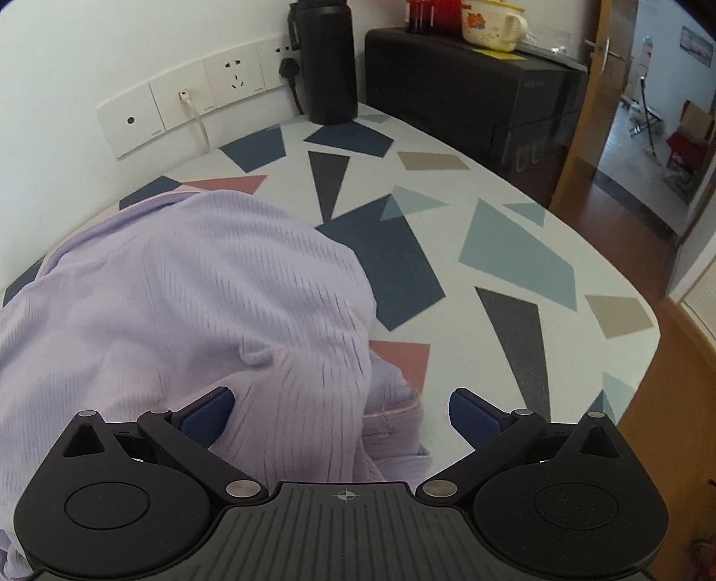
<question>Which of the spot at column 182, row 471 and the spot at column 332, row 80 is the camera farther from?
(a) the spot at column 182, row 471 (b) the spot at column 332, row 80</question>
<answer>b</answer>
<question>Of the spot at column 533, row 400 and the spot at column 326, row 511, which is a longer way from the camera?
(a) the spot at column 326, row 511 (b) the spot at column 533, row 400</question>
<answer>b</answer>
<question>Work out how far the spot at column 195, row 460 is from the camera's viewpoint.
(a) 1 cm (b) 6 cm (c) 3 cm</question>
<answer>b</answer>
